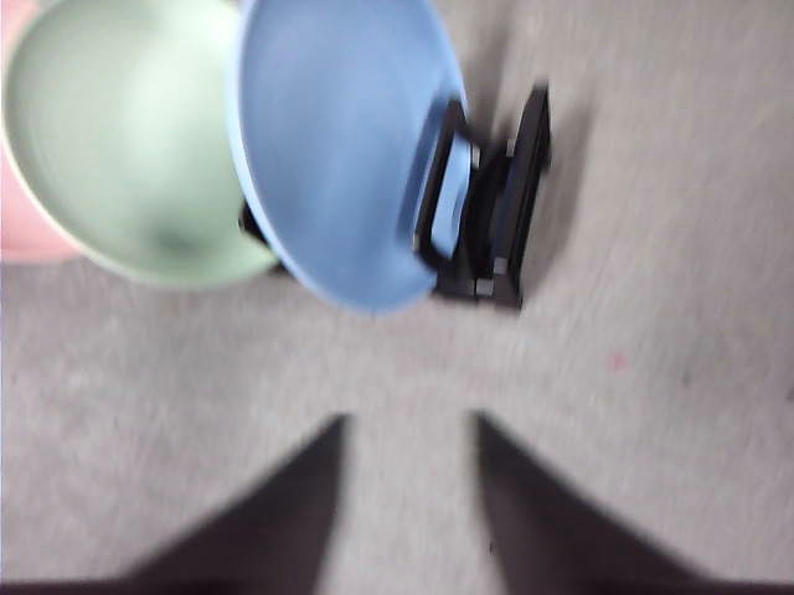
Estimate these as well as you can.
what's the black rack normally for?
holding plates upright
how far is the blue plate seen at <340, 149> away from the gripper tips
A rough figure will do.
about 217 millimeters
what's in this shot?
A blue plate held upright in a black rack, with green and pink dishes beside it on a grey surface and blurry dark gripper fingers at the bottom edge.
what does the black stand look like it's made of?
plastic, by the look of it
